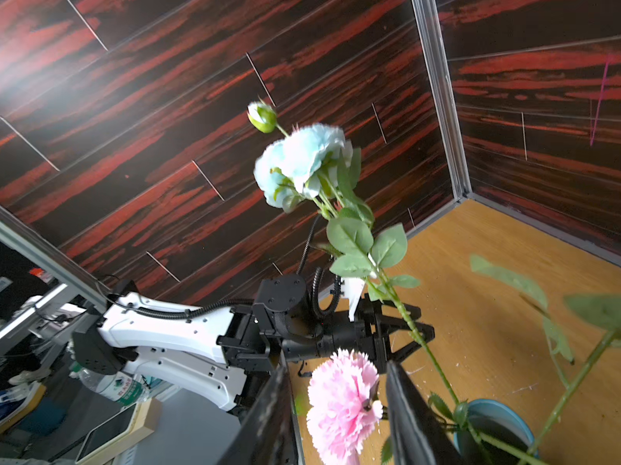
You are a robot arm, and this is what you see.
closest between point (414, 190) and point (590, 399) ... Point (590, 399).
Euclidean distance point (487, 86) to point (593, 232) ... 37 cm.
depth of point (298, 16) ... 57 cm.
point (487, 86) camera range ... 56 cm.
